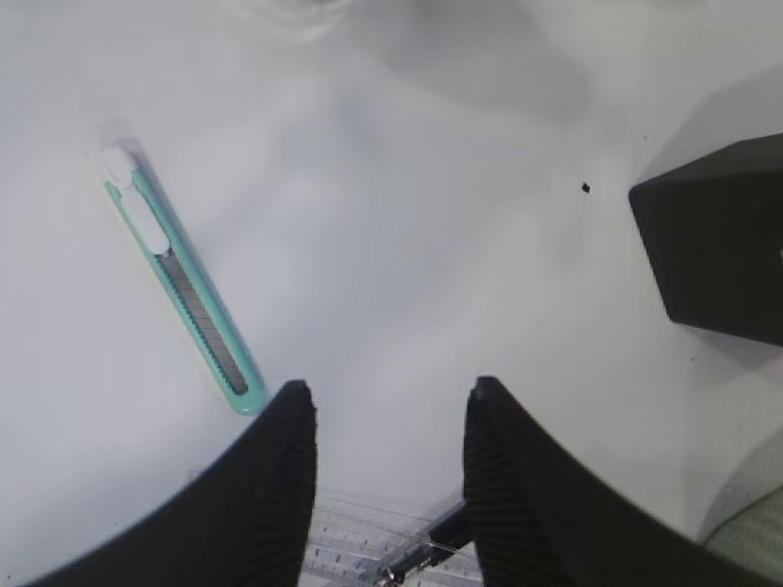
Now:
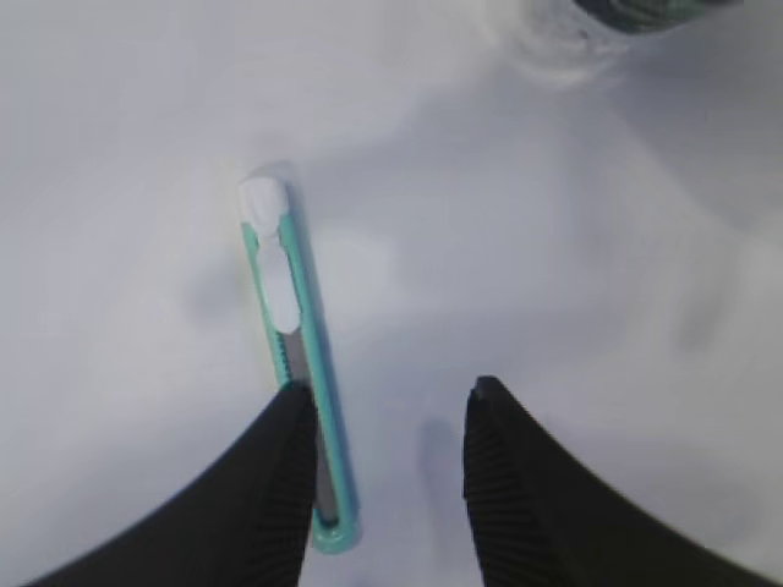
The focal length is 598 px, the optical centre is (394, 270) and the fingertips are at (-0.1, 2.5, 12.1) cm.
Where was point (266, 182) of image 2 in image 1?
[113, 150]
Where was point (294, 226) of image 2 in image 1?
[145, 177]
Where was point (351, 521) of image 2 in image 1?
[258, 386]
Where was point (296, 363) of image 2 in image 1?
[176, 275]
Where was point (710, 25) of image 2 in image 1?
out of view
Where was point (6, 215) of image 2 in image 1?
out of view
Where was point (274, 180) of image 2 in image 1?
[120, 148]
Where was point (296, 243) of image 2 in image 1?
[150, 189]
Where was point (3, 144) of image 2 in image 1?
out of view
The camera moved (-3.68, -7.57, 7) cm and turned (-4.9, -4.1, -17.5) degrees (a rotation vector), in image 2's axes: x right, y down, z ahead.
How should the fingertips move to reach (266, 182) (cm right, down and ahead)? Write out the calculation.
Same point in image 1: (113, 150)
Lens distortion: small
Without the rotation = (113, 150) rotated by (4.9, 4.1, 17.5) degrees = (212, 27)
Disparity in y = 27 - 182 = -155 px
Pixels from centre = 27 - 270 = -243 px
Depth = (focal length * move down - pixels from centre * move ahead) / disparity = (598 * (-7.57) - (-243) * 7) / (-155) = (-4526.86 - (-1701)) / (-155) = -2825.86 / (-155) = 18.2 cm
Right of the camera = (x - centre x) * depth / focal length = (266 - 394) * 18.2 / 598 = -3.9 cm
Down from the camera = (y - centre y) * depth / focal length = (182 - 270) * 18.2 / 598 = -2.7 cm
Offset = (right, down, depth) - fingertips = (-3.9, -2.7, 18.2) - (-0.1, 2.5, 12.1) = (-3.8, -5.2, 6.1) cm
Would the fingertips close on that exact spot? no
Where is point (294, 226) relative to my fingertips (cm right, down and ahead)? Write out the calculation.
Same point in image 1: (145, 177)
Lens distortion: small
Without the rotation = (145, 177) rotated by (4.9, 4.1, 17.5) degrees = (235, 63)
Disparity in y = 63 - 226 = -163 px
Pixels from centre = 63 - 270 = -207 px
Depth = (focal length * move down - pixels from centre * move ahead) / disparity = (598 * (-7.57) - (-207) * 7) / (-163) = (-4526.86 - (-1449)) / (-163) = -3077.86 / (-163) = 18.9 cm
Right of the camera = (x - centre x) * depth / focal length = (294 - 394) * 18.9 / 598 = -3.2 cm
Down from the camera = (y - centre y) * depth / focal length = (226 - 270) * 18.9 / 598 = -1.4 cm
Offset = (right, down, depth) - fingertips = (-3.2, -1.4, 18.9) - (-0.1, 2.5, 12.1) = (-3.1, -3.9, 6.8) cm
Would the fingertips close on that exact spot? no
